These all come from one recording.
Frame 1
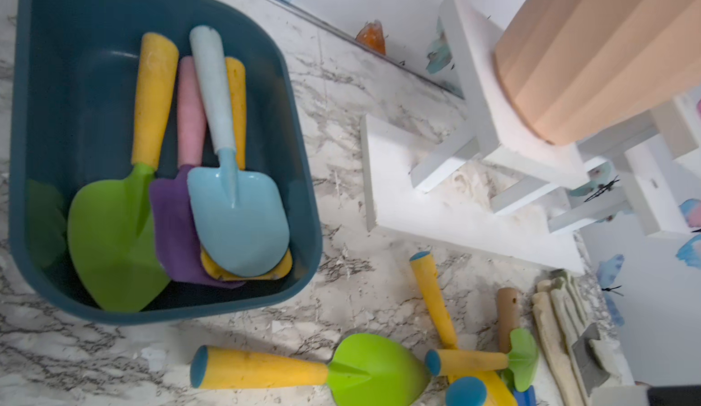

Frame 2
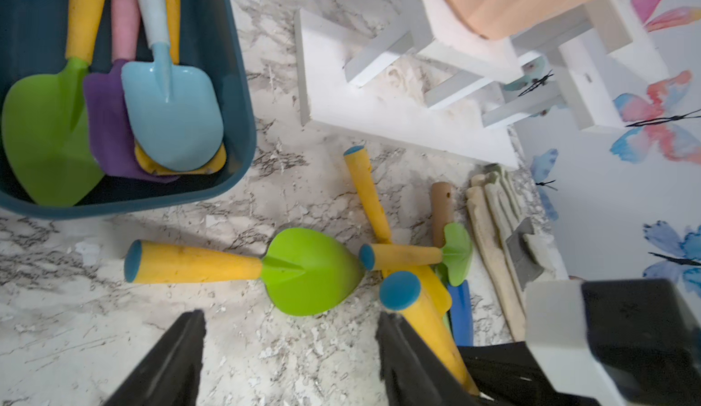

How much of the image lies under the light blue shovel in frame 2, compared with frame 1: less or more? More.
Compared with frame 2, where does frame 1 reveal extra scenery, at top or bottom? Top.
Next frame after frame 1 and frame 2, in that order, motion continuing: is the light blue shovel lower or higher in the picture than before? Higher.
